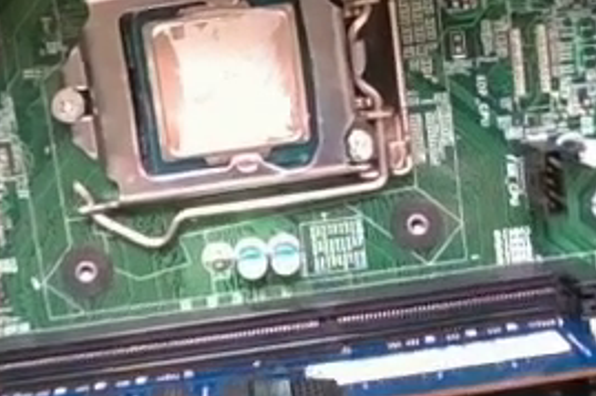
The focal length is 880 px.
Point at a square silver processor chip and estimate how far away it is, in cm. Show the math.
Location: (227, 65)
Endpoints: (151, 90), (303, 70)
Span in pixels = sqrt((303 - 151)**2 + (90 - 70)**2) = 153 px
Physical span ~ 3.3 cm
Depth = focal length * physical span / span in pixels = 880 * 3.3 / 153 = 19.0 cm
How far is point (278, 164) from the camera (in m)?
0.19
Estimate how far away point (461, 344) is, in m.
0.19
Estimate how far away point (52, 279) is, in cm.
19.8
